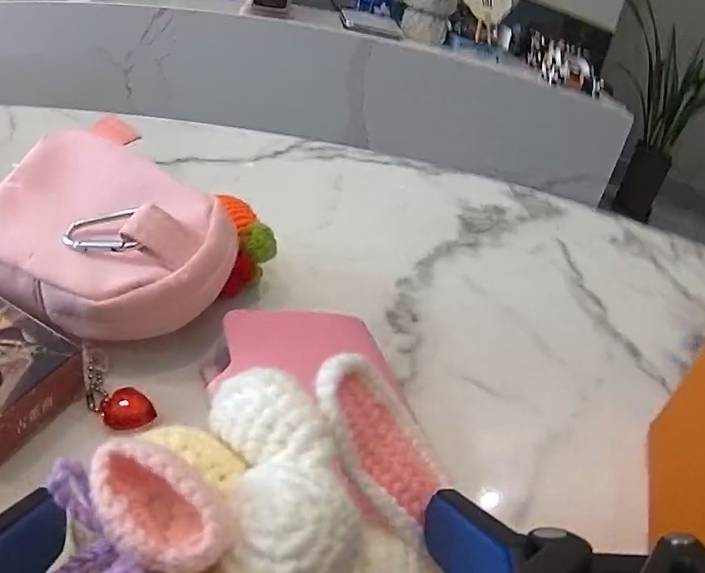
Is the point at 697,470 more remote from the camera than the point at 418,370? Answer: No
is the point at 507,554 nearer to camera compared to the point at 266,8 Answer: Yes
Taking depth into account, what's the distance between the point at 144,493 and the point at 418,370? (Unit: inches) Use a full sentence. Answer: The Euclidean distance from the point at 144,493 to the point at 418,370 measures 7.6 inches.
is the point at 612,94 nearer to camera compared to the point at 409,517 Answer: No
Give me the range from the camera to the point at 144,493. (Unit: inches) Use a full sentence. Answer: From the look of it, the point at 144,493 is 4.0 inches from the camera.
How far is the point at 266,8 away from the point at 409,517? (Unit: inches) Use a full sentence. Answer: The 3D distance between the point at 266,8 and the point at 409,517 comes to 56.0 inches.
